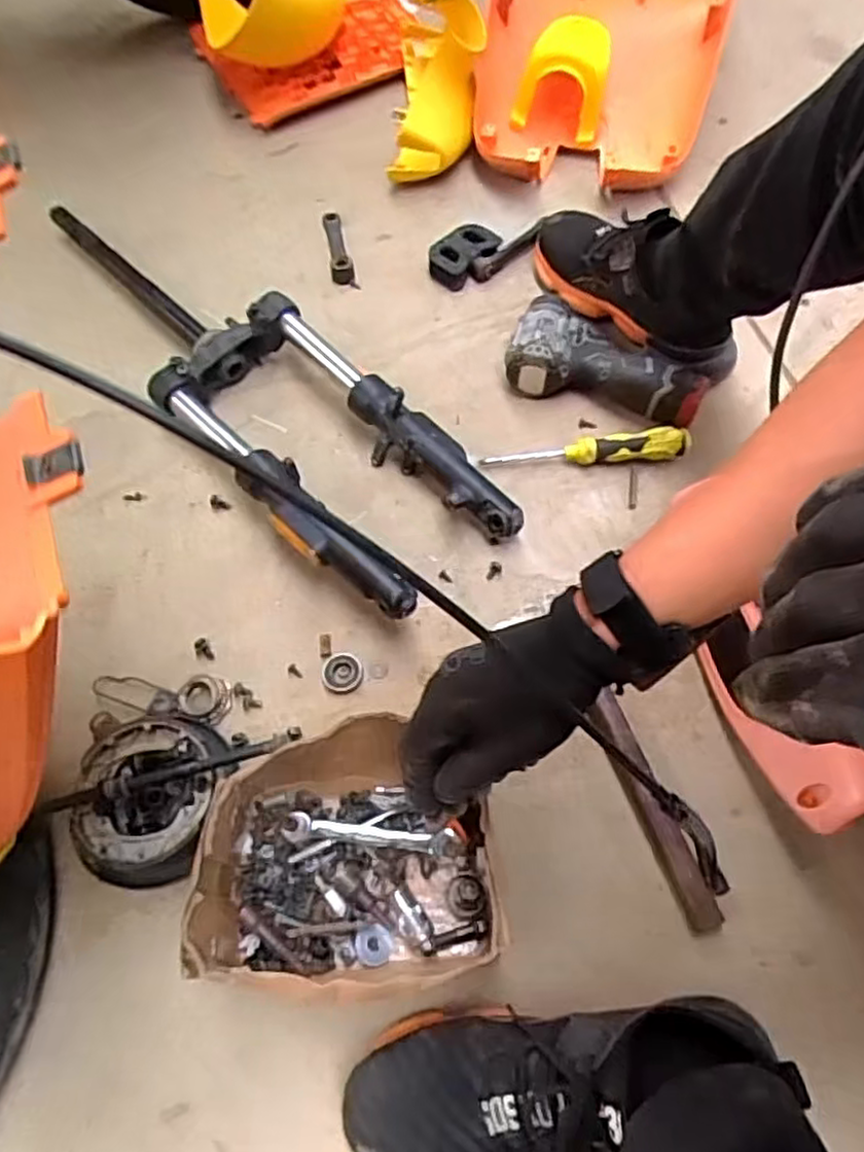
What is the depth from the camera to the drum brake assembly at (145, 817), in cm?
54.1
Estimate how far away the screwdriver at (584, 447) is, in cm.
70.8
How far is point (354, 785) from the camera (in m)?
0.461
